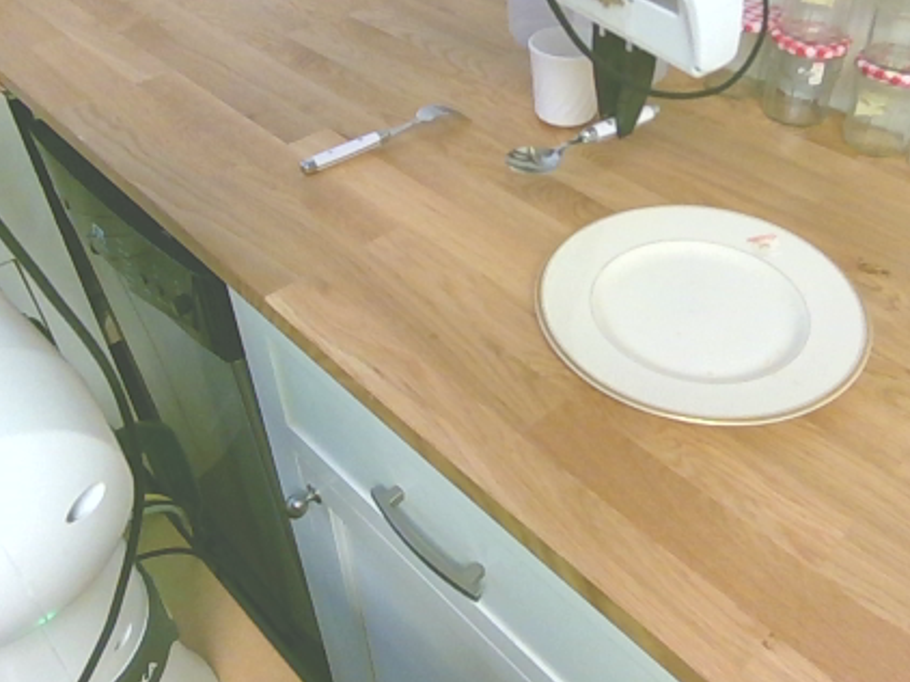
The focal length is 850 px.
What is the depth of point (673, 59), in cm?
61.8
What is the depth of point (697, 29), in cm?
58.1
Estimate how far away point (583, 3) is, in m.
0.678
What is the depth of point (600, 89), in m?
0.719
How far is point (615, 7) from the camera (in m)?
0.648
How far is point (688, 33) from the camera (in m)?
0.590
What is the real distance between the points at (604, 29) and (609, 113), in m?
0.075
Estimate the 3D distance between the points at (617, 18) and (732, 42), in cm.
9.4
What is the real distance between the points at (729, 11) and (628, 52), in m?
0.100
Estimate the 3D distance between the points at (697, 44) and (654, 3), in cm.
5.0
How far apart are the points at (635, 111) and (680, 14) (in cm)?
13.1
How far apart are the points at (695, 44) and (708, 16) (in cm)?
2.0
